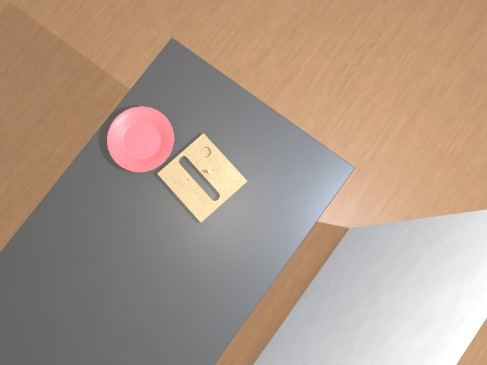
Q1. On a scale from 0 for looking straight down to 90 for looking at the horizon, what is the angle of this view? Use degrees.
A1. 8

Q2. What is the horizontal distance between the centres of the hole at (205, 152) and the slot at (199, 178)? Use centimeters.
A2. 6.7

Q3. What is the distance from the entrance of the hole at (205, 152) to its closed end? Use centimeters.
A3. 0.6

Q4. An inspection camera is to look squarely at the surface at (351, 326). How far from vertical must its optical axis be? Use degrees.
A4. 90

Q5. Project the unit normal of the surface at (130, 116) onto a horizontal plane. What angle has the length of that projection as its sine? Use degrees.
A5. 28

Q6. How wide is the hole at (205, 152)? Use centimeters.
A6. 2.6

